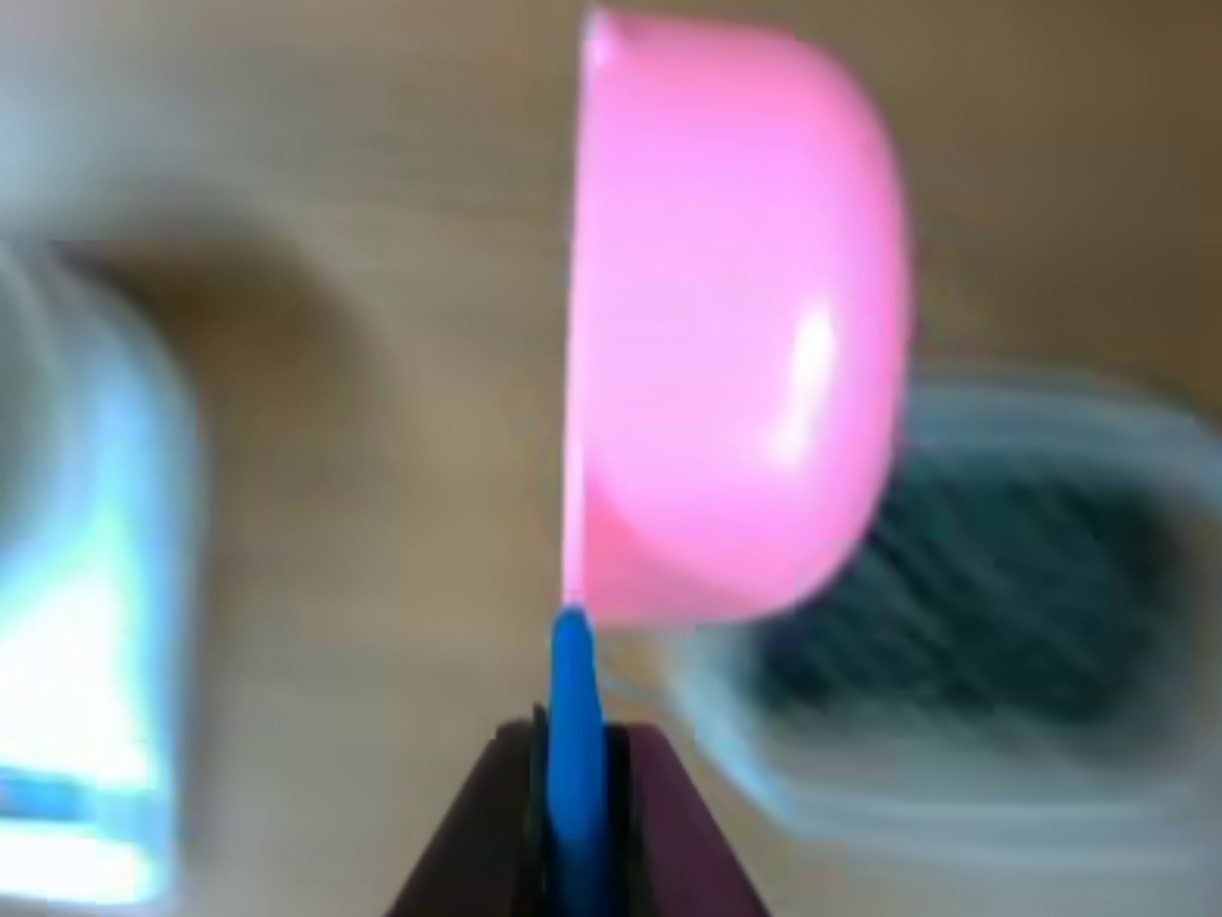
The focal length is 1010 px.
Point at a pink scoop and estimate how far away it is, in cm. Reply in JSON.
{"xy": [737, 294], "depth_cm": 10.6}
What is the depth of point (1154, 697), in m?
0.337
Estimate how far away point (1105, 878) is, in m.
0.338
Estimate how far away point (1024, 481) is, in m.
0.338
